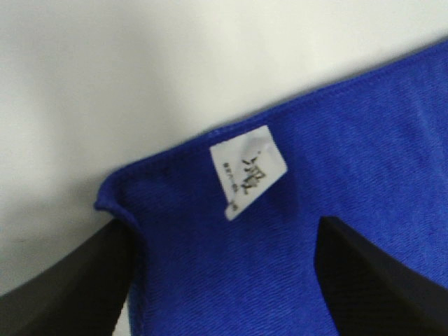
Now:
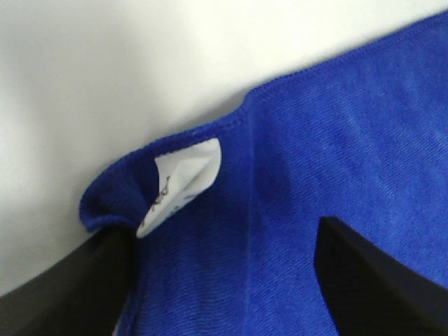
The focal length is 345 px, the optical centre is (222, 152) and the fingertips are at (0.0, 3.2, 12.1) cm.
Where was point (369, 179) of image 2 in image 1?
[434, 172]
